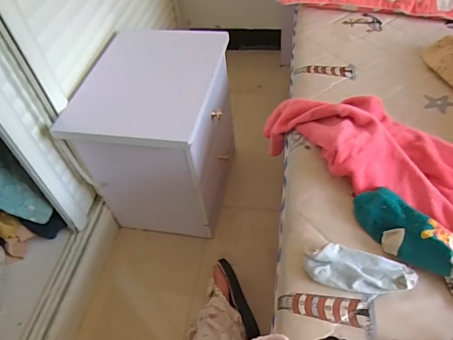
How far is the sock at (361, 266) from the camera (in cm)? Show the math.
Endpoints: (305, 256), (413, 287)
True span ≈ 17.8 cm
Apparent span = √((413 - 305)² + (287 - 256)²) = 112 px
Focal length ≈ 380 px
Distance = focal length × true span / apparent span = 380 × 17.8 / 112 = 60.4 cm
